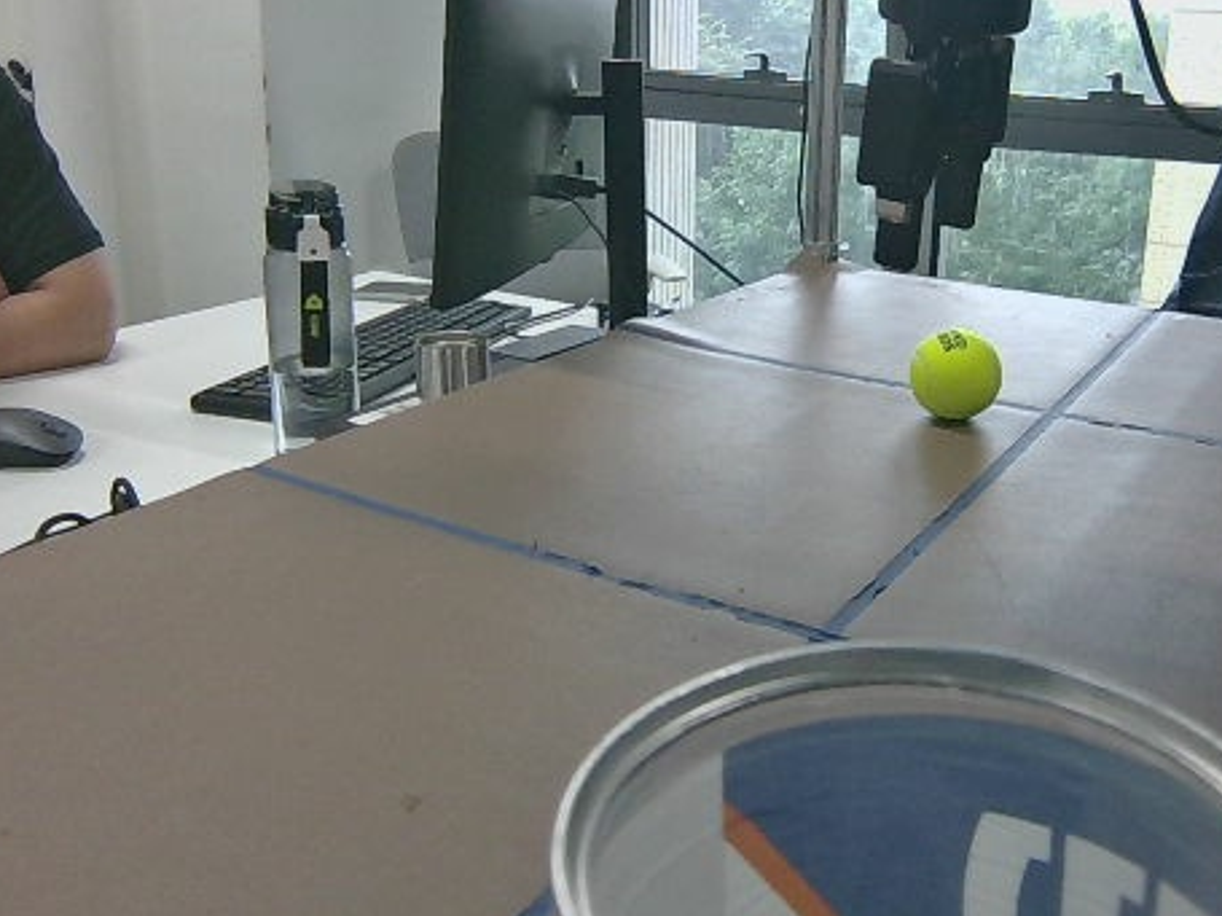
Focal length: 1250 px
What would you say the width of the ball is? Use centimeters.
Answer: 6.3cm, roughly.
